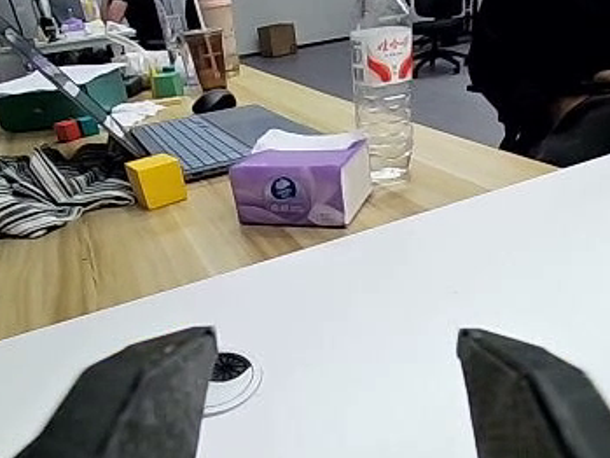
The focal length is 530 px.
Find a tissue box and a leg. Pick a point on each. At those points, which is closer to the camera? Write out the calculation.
Tissue box: pixel (284, 186), depth ≈ 49.6 cm
Leg: pixel (607, 124), depth ≈ 82.3 cm
Compare the depths: 49.6 < 82.3
Answer: tissue box
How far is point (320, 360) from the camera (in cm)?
30.8
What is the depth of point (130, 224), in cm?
53.6
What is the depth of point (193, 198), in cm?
58.5
